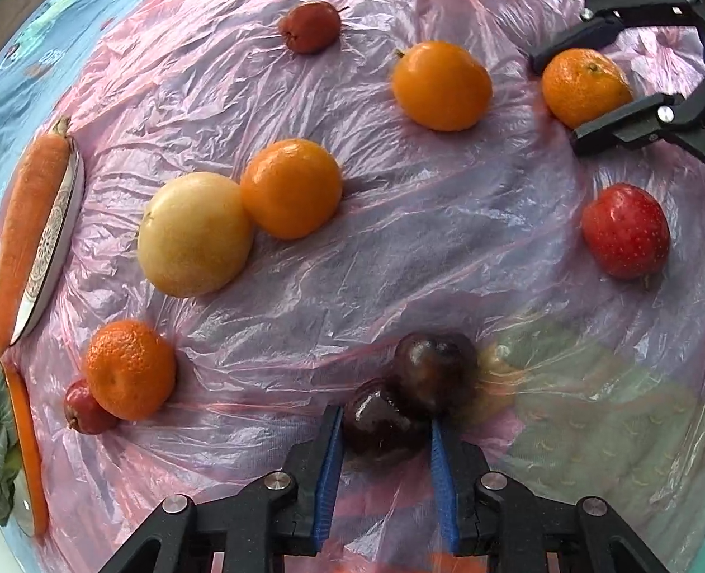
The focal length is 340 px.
Query: Which has more distance from the camera: pixel (212, 280) or the red fruit at (626, 229)? Answer in a sentence. It may not be in the frame, in which case answer "none".
Result: Comparing the red fruit at (626, 229) with pixel (212, 280), the object at greater depth is pixel (212, 280).
Query: distance from camera to the yellow fruit at (193, 231), in millimeters? Answer in a sentence. It may not be in the frame, in which case answer "none".
Result: Measured from the camera, the yellow fruit at (193, 231) is 116mm away.
Query: Estimate the distance from the camera to pixel (372, 564). I need it in millimeters. Answer in a sentence.
Result: The photo places pixel (372, 564) at a depth of 93mm.
Query: Where in the image do you see a pink plastic sheet, and how far from the camera (in millimeters)? It may not be in the frame, in which case answer "none".
Result: (436, 263), 116mm
Query: Pixel (499, 221) — depth, in millimeters? Answer in a sentence.
Result: Pixel (499, 221) has a depth from the camera of 115mm.
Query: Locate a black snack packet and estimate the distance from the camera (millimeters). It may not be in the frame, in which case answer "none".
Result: none
